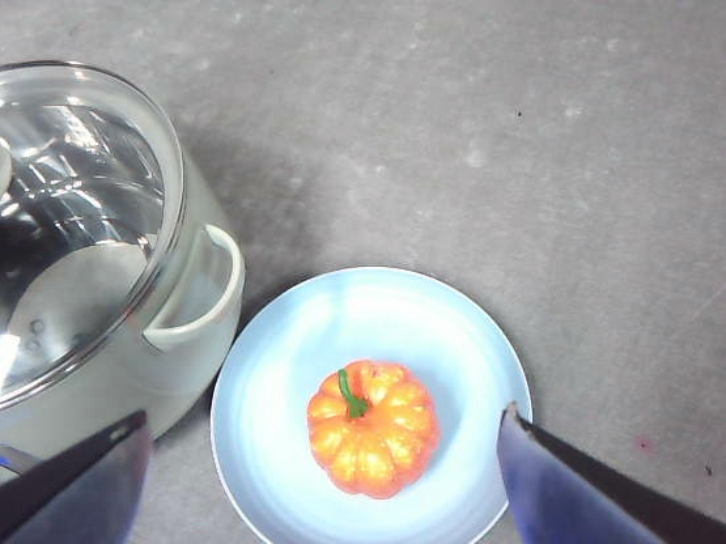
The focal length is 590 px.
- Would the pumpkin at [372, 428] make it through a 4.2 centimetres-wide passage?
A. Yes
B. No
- B
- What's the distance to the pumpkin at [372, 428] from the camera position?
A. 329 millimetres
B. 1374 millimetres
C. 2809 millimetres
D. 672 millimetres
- A
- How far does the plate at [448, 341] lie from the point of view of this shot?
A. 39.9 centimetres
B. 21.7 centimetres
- A
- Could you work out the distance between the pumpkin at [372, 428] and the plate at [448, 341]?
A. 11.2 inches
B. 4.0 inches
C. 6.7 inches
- B
